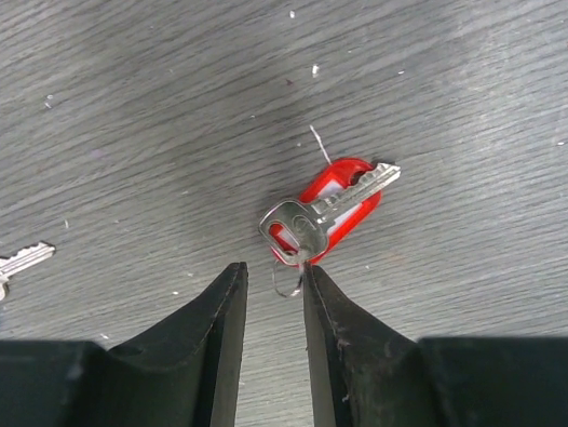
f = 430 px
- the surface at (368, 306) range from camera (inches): 6.5
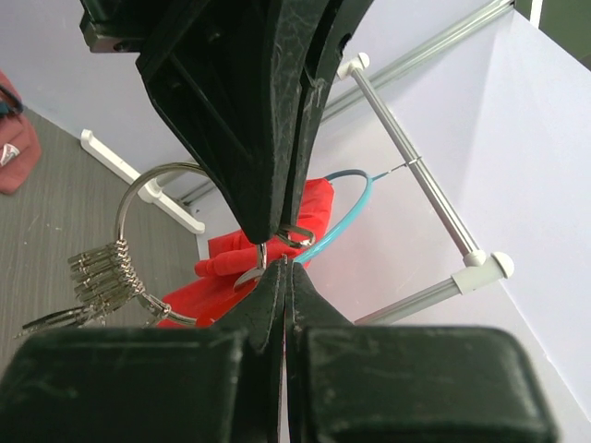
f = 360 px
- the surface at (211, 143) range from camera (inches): 5.8
